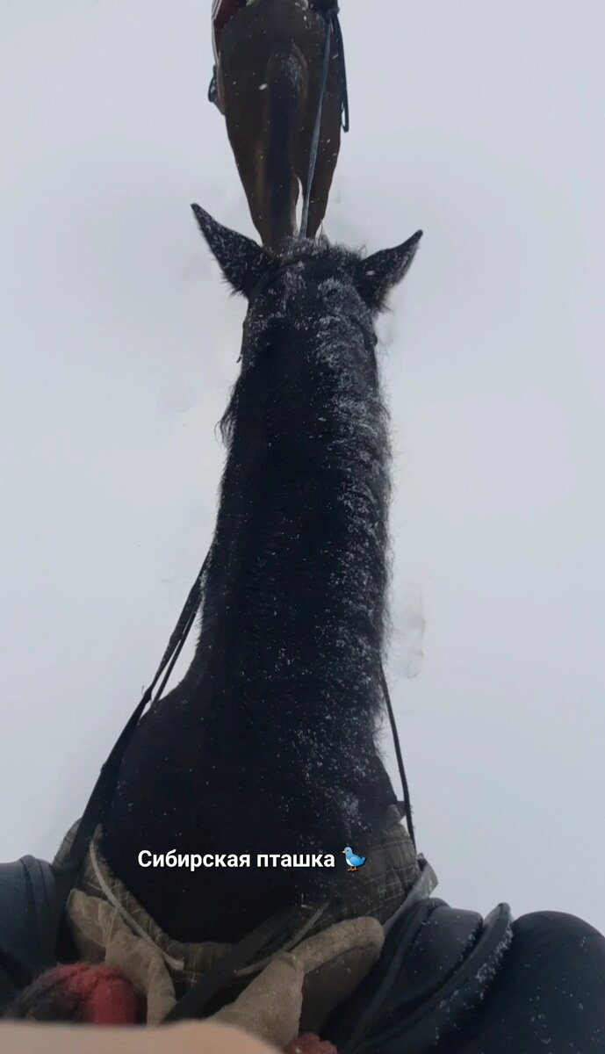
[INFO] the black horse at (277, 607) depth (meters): 1.249
